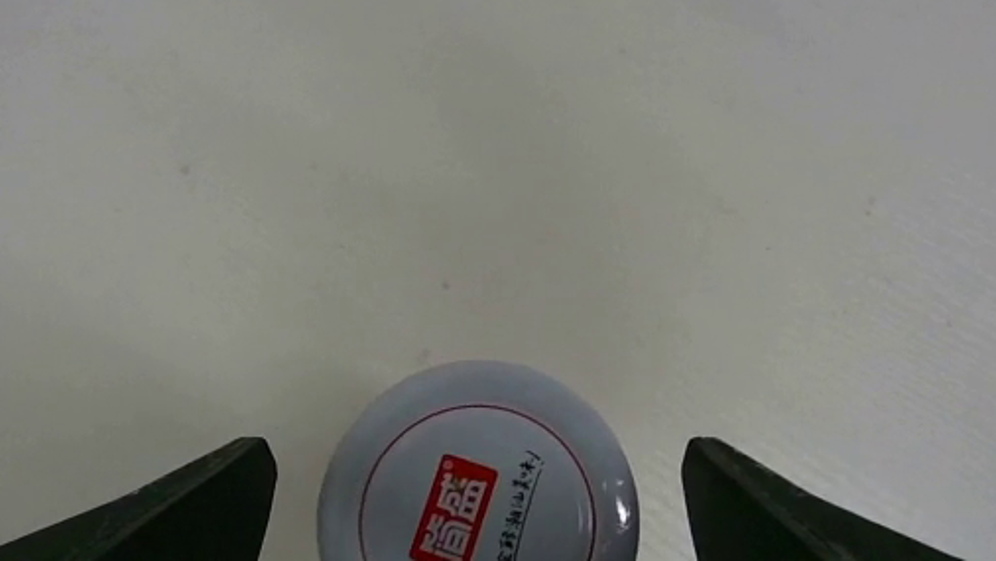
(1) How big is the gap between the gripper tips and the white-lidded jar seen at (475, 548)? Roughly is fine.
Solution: 2 centimeters.
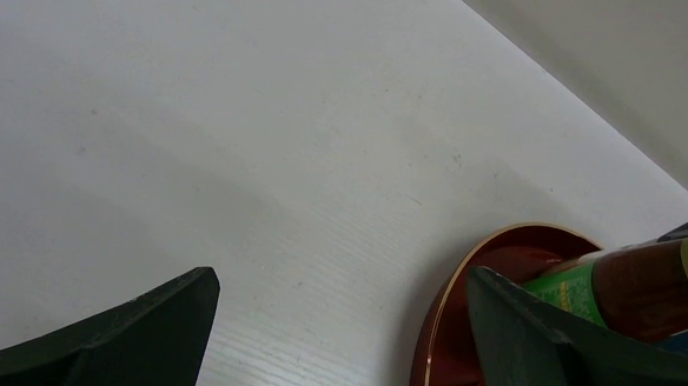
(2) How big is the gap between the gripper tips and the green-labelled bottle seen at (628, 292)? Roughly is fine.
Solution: 17 centimeters.
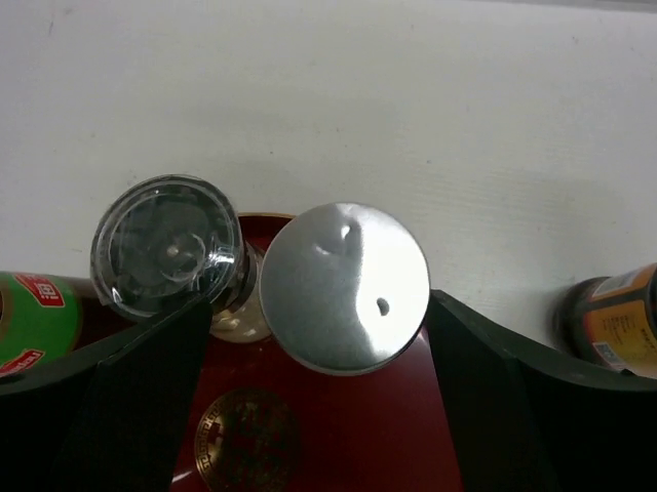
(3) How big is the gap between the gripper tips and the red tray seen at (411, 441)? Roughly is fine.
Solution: 16 centimeters.
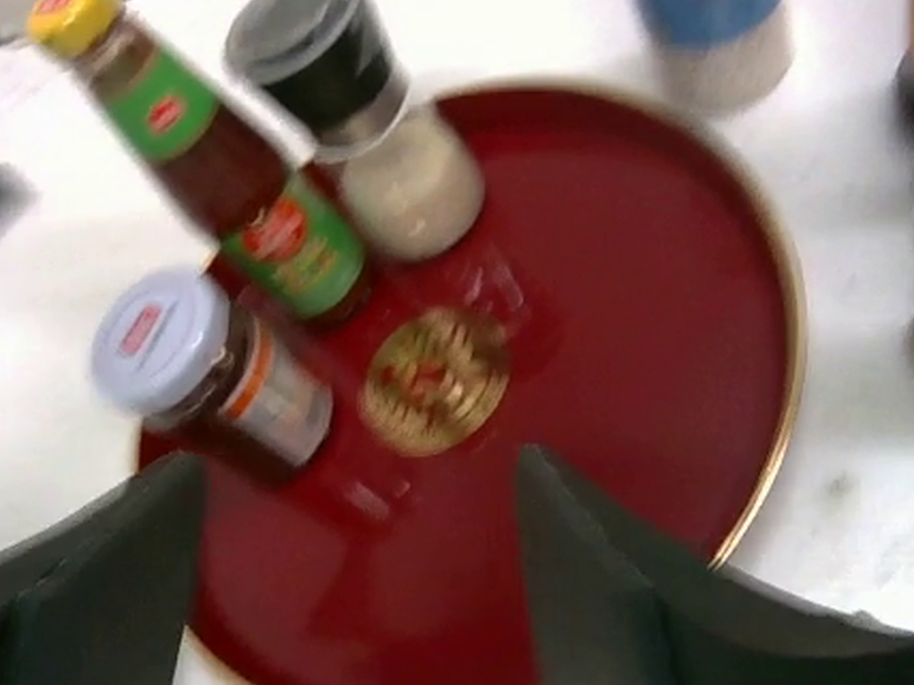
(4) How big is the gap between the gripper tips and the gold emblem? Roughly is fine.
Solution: 22 centimeters.
